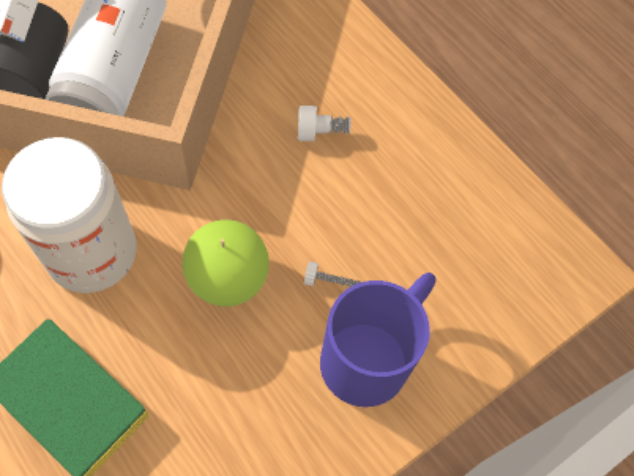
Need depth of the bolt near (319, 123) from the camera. About 67.0 cm from the camera.
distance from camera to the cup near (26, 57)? That's 63.5 cm.
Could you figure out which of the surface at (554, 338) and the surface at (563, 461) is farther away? Looks like the surface at (554, 338).
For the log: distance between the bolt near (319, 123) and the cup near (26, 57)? Best guess: 25.6 cm.
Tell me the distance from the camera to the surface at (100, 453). Around 53.3 cm.
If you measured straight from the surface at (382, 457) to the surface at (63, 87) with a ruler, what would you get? That's roughly 39.2 cm.
